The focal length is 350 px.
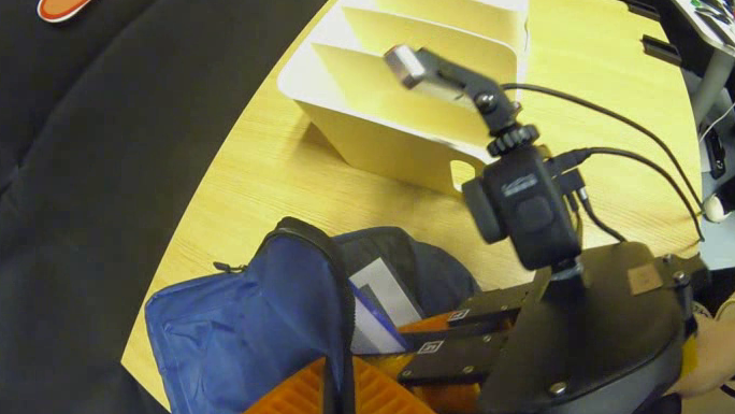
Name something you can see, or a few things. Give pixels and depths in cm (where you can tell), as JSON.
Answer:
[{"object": "table", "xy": [607, 69]}, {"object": "book", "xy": [382, 305]}, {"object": "blue schoolbag", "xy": [236, 338]}, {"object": "cream bookshelf", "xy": [370, 99], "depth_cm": 44.6}]

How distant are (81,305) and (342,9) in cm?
60.7

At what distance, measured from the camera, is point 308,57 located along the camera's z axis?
373mm

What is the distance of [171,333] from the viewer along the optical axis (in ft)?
1.071

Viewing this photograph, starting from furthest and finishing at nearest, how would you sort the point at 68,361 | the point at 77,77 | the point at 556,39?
the point at 556,39, the point at 68,361, the point at 77,77

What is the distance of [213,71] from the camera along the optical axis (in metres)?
0.480

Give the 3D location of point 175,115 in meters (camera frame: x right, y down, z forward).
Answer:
(-0.285, -0.163, 0.444)

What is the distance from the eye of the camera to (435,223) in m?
0.423

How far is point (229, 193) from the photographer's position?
20.99 inches

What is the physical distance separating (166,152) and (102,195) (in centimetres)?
13.0

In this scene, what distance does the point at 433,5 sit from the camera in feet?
1.339

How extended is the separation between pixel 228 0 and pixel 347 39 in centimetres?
23.6

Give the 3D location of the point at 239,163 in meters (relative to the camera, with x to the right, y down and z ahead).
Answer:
(-0.217, -0.086, 0.552)

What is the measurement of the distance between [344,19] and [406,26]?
0.086m

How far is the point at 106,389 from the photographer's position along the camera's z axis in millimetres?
391

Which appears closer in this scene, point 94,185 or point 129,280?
point 94,185

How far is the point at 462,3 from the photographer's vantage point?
15.02 inches
